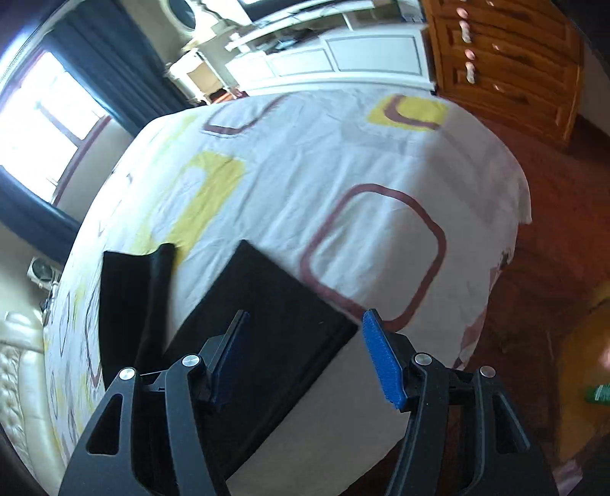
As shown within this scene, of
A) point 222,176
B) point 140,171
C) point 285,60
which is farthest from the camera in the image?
point 285,60

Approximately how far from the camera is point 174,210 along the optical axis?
302mm

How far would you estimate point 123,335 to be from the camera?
201 mm

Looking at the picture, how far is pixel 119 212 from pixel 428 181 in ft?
2.213

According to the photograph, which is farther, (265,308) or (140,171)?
(140,171)

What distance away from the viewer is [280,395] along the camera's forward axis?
13.0 centimetres

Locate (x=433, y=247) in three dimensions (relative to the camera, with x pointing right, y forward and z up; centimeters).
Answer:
(8.6, 14.4, 0.5)

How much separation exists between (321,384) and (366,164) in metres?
0.175

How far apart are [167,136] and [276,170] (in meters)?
0.578

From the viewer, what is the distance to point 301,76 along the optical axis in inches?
40.93

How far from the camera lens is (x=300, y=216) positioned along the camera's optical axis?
192 mm

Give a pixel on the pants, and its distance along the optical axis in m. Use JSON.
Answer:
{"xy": [267, 324], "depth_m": 0.156}

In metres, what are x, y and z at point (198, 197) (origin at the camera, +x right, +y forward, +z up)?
(-0.148, 0.284, 0.077)

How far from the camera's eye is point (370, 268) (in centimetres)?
14.6

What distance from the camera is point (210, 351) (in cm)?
8.1

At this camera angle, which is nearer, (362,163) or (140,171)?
(362,163)

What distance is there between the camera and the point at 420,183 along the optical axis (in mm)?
160

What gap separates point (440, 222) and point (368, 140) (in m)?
0.108
